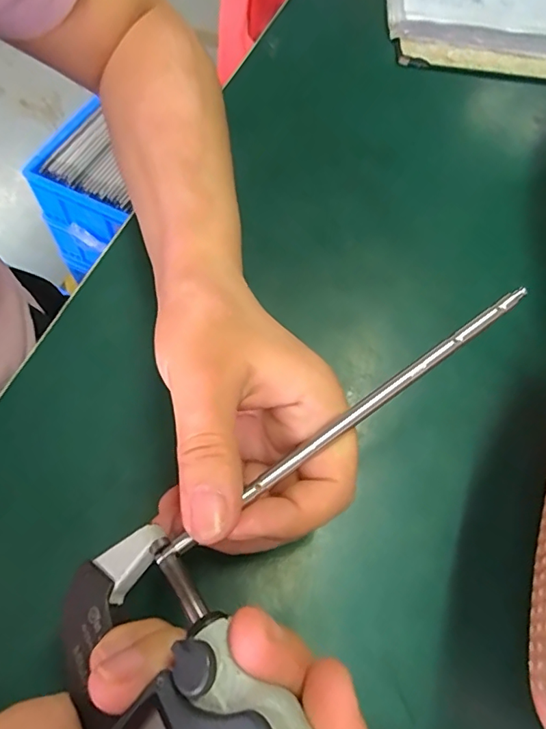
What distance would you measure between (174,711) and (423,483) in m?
0.153

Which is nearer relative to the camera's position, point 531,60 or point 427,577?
point 427,577

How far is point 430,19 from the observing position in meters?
0.365

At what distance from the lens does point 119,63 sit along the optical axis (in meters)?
0.266

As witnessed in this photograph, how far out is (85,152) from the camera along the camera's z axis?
848 millimetres

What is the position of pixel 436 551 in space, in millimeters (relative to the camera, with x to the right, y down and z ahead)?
(71, 81, 218)

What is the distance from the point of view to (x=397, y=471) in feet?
0.797

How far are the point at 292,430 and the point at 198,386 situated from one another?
0.039 m

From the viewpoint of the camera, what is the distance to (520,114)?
365mm

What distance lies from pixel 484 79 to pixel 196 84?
0.773 feet

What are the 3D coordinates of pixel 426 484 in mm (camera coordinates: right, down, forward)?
(73, 57, 237)

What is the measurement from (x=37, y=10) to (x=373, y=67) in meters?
0.239

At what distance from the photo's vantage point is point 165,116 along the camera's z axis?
241 mm

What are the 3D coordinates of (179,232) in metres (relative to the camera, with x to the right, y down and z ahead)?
(-0.039, -0.055, 0.210)

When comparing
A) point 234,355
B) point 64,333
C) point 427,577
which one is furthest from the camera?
point 64,333

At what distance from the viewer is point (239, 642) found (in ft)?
0.419

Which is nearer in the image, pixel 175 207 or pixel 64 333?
pixel 175 207

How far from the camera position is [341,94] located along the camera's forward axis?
367mm

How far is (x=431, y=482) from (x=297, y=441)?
0.307 ft

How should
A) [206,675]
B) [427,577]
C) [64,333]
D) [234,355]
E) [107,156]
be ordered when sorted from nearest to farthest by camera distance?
[206,675]
[234,355]
[427,577]
[64,333]
[107,156]

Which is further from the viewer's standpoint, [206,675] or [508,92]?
[508,92]

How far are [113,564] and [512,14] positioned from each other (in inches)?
17.81

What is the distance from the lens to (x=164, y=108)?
0.244 m
